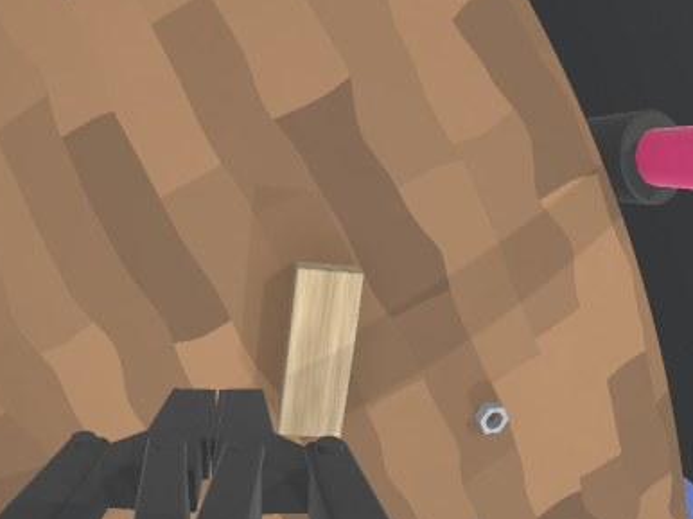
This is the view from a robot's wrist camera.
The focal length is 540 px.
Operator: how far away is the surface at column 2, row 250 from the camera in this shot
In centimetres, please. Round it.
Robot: 40
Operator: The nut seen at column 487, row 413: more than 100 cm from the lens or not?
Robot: No
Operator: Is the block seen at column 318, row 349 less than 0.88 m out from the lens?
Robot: Yes
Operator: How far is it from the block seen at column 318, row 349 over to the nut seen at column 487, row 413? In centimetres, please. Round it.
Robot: 18
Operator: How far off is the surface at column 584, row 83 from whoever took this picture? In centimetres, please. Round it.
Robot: 90
